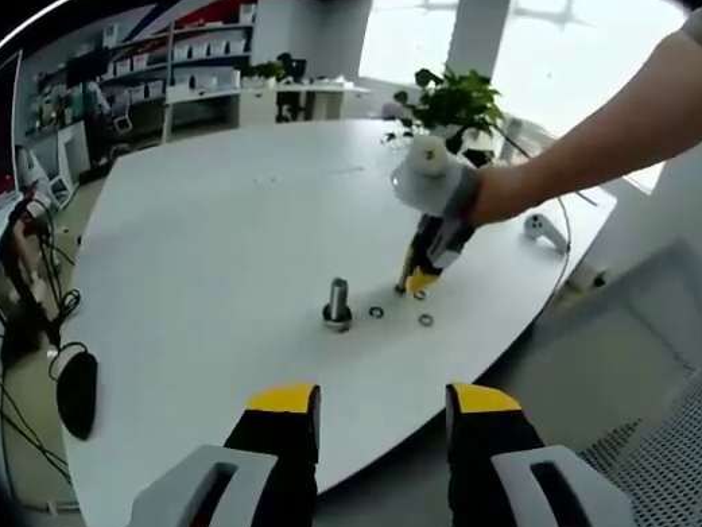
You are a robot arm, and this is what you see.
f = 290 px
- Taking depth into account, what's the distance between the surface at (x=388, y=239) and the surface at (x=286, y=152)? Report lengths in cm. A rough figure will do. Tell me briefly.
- The estimated distance from the surface at (x=286, y=152) to the surface at (x=388, y=239) is 52 centimetres.
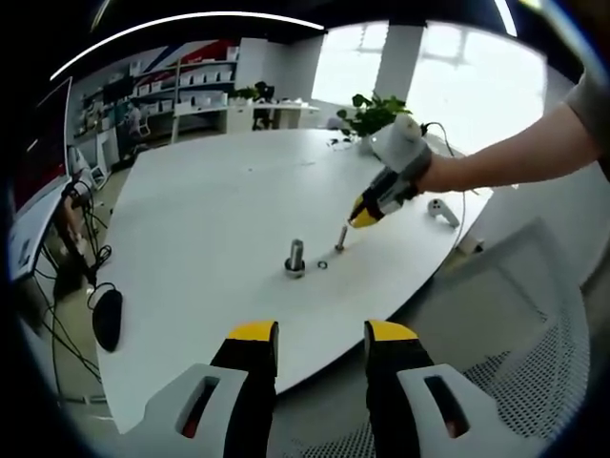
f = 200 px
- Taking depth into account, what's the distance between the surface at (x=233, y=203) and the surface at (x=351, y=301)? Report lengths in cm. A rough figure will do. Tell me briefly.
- The estimated distance from the surface at (x=351, y=301) to the surface at (x=233, y=203) is 37 centimetres.
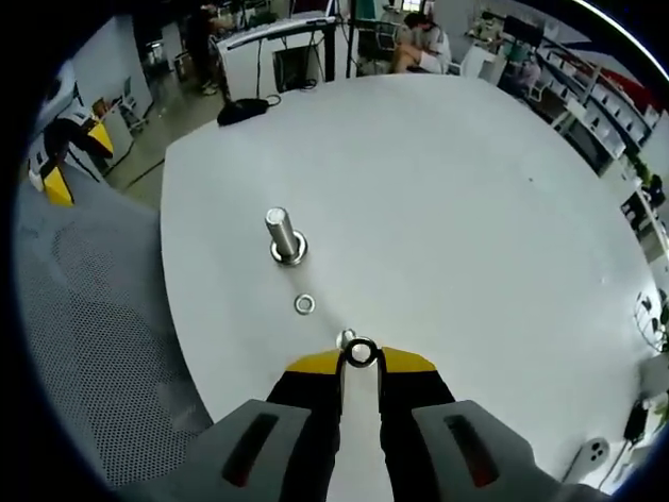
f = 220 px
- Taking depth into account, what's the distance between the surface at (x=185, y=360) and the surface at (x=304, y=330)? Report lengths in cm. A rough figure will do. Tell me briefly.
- The estimated distance from the surface at (x=304, y=330) to the surface at (x=185, y=360) is 14 centimetres.
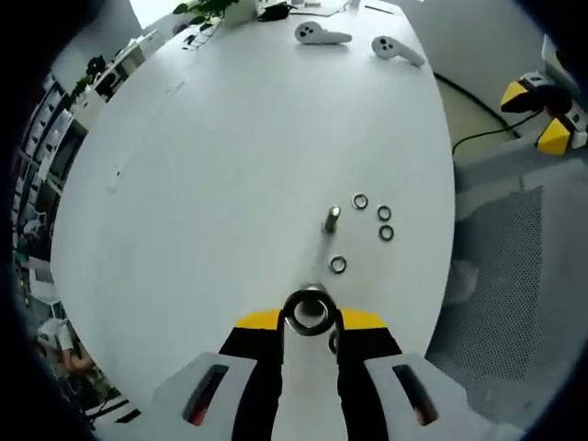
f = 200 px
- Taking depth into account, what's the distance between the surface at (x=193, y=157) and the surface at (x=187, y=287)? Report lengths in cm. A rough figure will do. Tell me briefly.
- The estimated distance from the surface at (x=187, y=287) to the surface at (x=193, y=157) is 18 centimetres.
